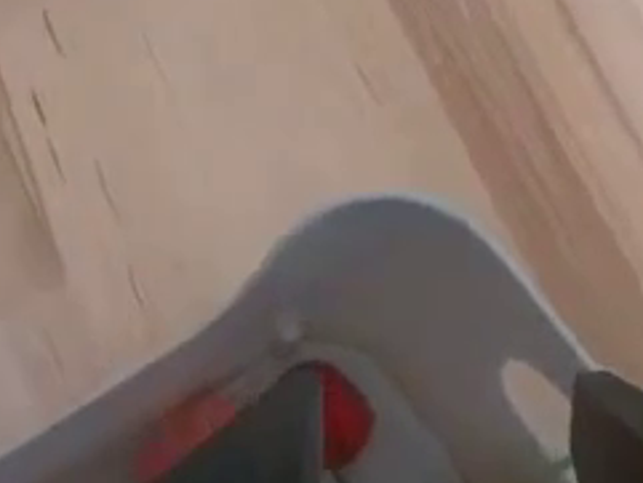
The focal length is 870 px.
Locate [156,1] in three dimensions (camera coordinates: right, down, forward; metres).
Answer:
(-0.045, -0.066, 0.240)

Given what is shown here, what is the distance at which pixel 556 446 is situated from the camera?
16.8 cm

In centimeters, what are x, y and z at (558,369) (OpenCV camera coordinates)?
(4.1, 2.2, 14.7)

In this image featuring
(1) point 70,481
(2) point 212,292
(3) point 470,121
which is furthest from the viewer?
(3) point 470,121

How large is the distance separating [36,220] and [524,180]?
12.9 cm

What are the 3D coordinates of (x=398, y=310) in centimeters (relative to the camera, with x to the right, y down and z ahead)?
(1.6, 1.4, 17.6)

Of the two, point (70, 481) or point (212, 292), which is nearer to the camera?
point (70, 481)

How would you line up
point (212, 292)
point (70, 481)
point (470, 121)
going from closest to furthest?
point (70, 481) < point (212, 292) < point (470, 121)

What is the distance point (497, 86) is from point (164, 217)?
0.101 meters

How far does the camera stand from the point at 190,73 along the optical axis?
235mm

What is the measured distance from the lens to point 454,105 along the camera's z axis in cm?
24.2

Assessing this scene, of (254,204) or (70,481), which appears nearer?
(70,481)

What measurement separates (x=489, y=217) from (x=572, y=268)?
26 mm

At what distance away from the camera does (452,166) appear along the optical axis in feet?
0.774

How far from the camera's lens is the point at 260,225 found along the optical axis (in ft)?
0.735

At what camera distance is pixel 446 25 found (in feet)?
0.819

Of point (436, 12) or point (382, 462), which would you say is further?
point (436, 12)

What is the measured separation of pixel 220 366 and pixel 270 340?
0.012m

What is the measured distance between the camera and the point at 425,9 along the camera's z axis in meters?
0.250

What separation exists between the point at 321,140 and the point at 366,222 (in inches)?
3.58

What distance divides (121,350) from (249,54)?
0.286 feet

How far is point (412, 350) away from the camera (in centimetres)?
18.7

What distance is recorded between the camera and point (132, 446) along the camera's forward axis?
0.643ft
